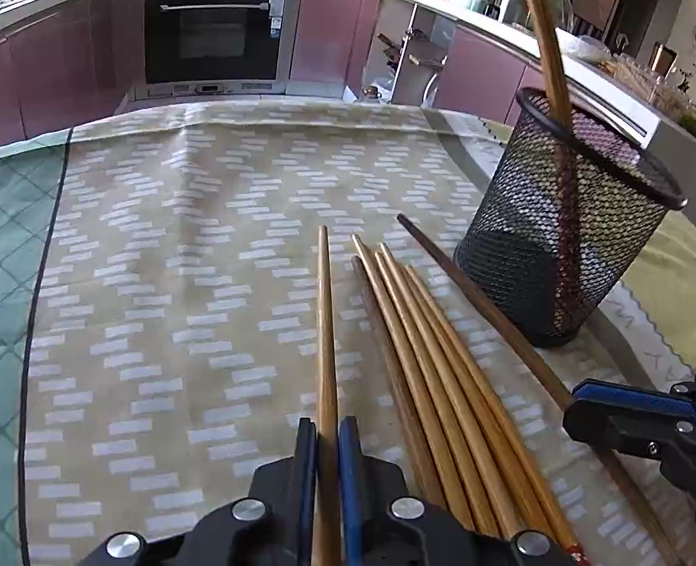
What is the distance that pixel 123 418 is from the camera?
119 millimetres

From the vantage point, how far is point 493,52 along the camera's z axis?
992 millimetres

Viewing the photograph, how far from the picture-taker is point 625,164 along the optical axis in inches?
6.52

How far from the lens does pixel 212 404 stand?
0.131 meters

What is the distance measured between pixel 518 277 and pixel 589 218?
44mm

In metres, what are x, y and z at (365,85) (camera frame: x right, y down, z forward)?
(0.106, -1.057, 1.996)

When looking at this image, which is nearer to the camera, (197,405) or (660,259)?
(197,405)

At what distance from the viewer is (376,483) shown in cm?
8.8

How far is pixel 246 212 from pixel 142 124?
0.113 metres

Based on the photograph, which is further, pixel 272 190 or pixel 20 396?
pixel 272 190

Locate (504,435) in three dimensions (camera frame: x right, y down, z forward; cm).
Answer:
(6.0, 5.5, 13.7)

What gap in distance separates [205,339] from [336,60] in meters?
2.422

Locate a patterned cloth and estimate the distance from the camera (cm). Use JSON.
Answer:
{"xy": [163, 268], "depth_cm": 16.8}

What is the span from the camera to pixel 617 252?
14.3 centimetres

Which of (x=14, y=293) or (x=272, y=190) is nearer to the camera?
(x=14, y=293)

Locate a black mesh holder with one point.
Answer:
(564, 242)

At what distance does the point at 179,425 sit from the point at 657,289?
333 mm

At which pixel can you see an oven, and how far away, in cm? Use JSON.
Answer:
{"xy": [216, 30], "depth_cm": 183.7}

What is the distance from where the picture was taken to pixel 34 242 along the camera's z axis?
0.163 meters

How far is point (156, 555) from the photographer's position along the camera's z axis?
0.061 metres
